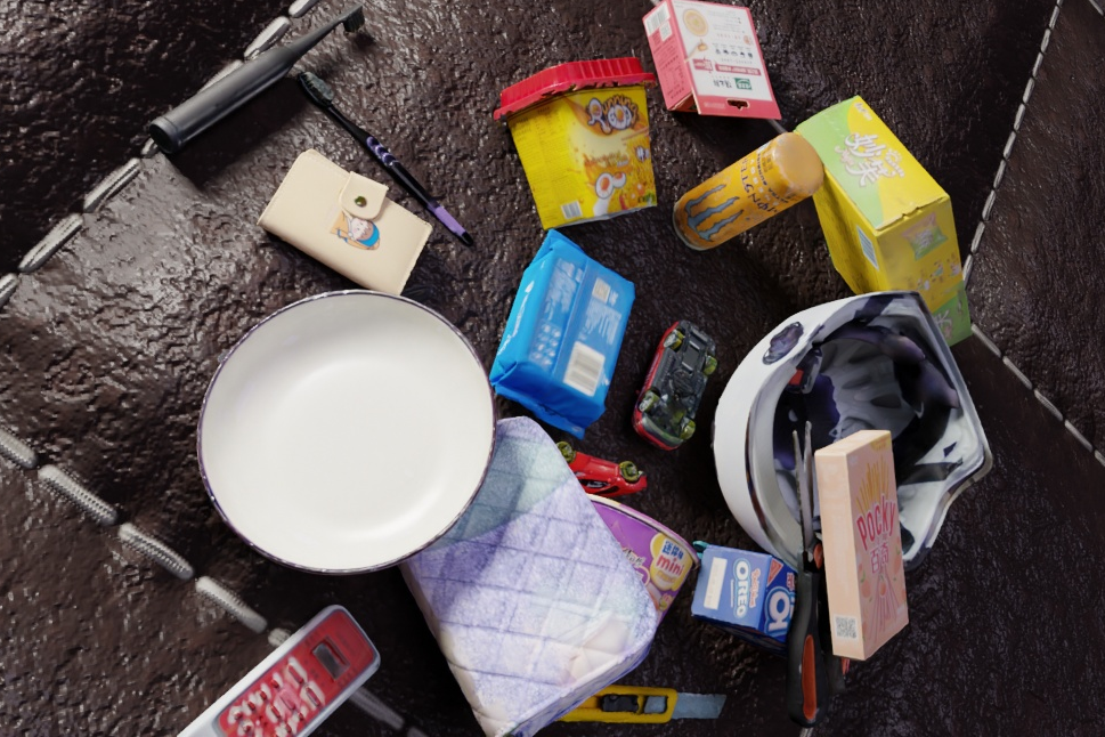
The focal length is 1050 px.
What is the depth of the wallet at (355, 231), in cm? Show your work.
Edges: (281, 182), (417, 262)
True size ≈ 11.9 cm
Apparent size = √((417 - 281)² + (262 - 182)²) = 158 px
Distance = focal length · true size / apparent size = 1050 · 11.9 / 158 = 79.1 cm
